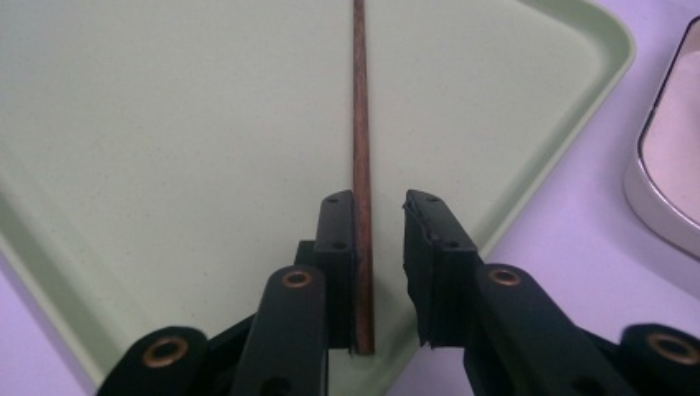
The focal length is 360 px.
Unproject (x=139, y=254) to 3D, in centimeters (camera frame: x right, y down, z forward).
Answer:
(-7.3, 2.0, 12.4)

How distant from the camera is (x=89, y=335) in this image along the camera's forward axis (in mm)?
107

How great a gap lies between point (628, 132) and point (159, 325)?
0.21 meters

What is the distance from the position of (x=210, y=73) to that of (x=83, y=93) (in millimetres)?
55

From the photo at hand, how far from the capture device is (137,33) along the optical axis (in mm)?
180

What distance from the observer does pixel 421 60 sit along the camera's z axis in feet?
0.59

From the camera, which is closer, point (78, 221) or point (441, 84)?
point (78, 221)

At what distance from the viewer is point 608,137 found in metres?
0.16

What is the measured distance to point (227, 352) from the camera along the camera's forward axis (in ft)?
0.20

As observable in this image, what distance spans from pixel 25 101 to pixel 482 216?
0.20m

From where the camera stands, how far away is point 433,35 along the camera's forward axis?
7.49 inches

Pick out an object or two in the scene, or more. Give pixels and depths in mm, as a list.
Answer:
- chopstick (359, 99): 163 mm
- tray (165, 124): 152 mm

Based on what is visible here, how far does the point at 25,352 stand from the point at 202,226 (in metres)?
0.06

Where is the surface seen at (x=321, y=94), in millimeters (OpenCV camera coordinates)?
(-13, -47, 165)

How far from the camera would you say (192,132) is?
15.1 centimetres

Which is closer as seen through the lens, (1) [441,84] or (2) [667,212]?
(2) [667,212]

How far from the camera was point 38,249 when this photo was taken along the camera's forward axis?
0.398 feet

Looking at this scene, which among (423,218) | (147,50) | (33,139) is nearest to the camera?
(423,218)
